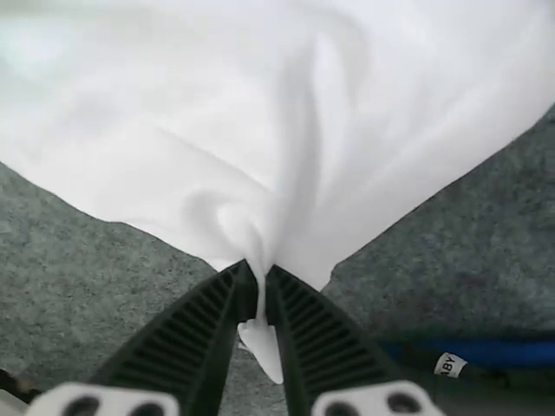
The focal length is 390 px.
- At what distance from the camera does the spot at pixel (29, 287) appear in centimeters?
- About 18.9 cm
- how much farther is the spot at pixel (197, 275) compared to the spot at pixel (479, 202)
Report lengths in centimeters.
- About 2.5 cm
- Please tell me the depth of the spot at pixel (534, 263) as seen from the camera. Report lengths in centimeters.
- About 16.6 cm
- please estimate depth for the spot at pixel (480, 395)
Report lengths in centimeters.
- About 15.8 cm
